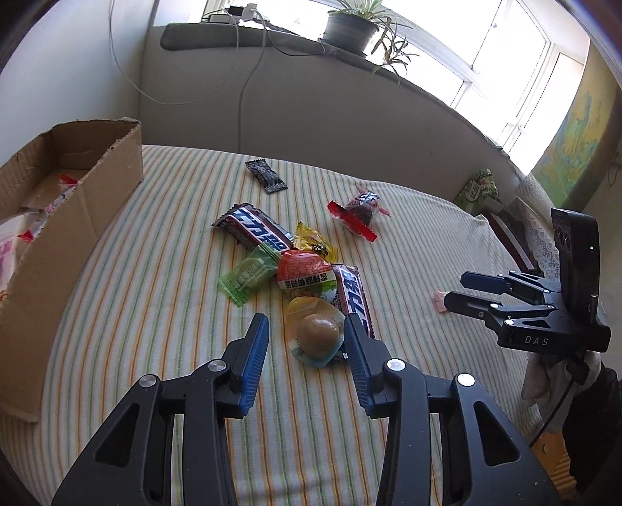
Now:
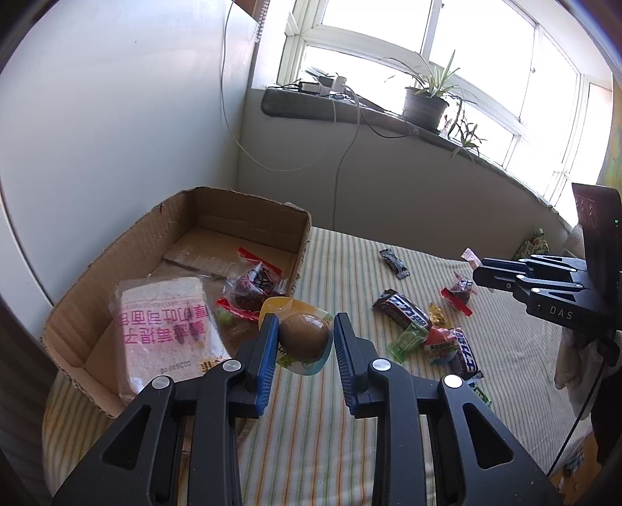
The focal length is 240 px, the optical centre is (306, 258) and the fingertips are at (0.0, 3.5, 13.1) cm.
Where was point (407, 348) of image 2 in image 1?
[249, 282]
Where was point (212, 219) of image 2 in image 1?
[68, 157]
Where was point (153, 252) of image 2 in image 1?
[10, 202]
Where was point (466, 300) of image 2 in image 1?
[367, 219]
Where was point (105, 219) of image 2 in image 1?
out of view
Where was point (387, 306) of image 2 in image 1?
[228, 223]
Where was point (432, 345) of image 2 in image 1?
[287, 281]
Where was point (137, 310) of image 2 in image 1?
out of view
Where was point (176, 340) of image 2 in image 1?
out of view
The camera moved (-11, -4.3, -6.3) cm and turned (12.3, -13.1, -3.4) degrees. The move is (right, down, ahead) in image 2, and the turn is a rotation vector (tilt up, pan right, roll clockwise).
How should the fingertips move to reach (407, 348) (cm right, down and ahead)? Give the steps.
In image 1: (249, 282)
Lens distortion: too large to triangulate
Depth by eye ~ 22.2 cm
Right of the camera ~ 10.6 cm
Down from the camera ~ 9.4 cm
From the fingertips = (right, down, depth) - fingertips = (10.6, 9.4, 22.2) - (0.0, 3.5, 13.1) = (10.6, 5.9, 9.1) cm
Between the fingers? no
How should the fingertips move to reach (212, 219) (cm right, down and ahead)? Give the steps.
In image 1: (68, 157)
Lens distortion: too large to triangulate
Depth by eye ~ 30.4 cm
Right of the camera ~ -12.7 cm
Down from the camera ~ -5.2 cm
From the fingertips = (right, down, depth) - fingertips = (-12.7, -5.2, 30.4) - (0.0, 3.5, 13.1) = (-12.7, -8.7, 17.3) cm
Between the fingers? no
